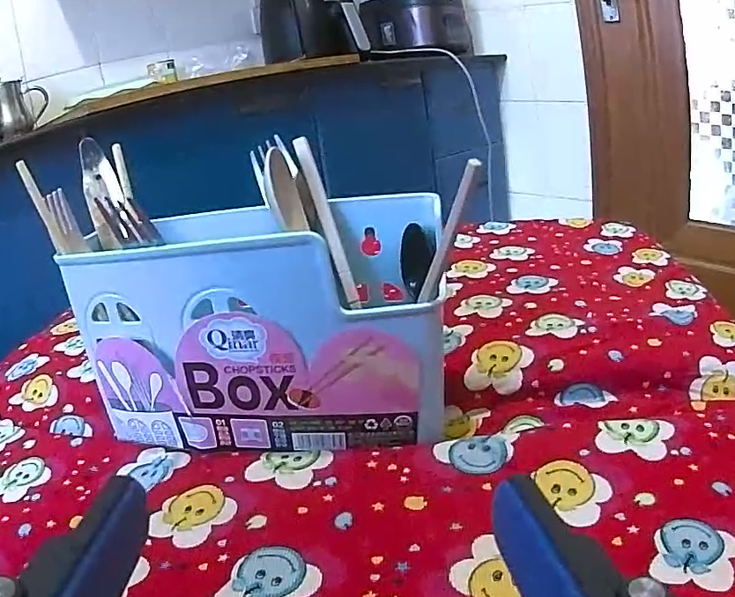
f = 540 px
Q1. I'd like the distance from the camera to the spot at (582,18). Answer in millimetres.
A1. Around 1266 millimetres.

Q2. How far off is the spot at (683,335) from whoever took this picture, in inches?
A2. 11.7 inches.

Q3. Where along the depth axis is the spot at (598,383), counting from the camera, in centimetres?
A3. Around 28.5 centimetres.

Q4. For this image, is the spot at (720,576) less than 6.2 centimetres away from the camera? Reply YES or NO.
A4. NO

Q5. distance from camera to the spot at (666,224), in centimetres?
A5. I'd say 134.9 centimetres.

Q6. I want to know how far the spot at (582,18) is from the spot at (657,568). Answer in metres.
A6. Around 1.498 metres, point to point.

